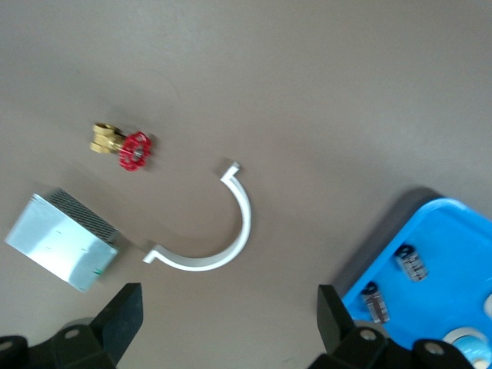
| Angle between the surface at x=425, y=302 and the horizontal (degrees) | 2 |
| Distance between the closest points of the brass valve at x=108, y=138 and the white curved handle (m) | 0.124 |
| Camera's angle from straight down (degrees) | 18 |
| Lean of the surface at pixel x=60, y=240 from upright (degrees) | 89 |
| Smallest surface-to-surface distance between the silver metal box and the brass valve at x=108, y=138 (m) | 0.089 |
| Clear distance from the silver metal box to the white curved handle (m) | 0.036 |
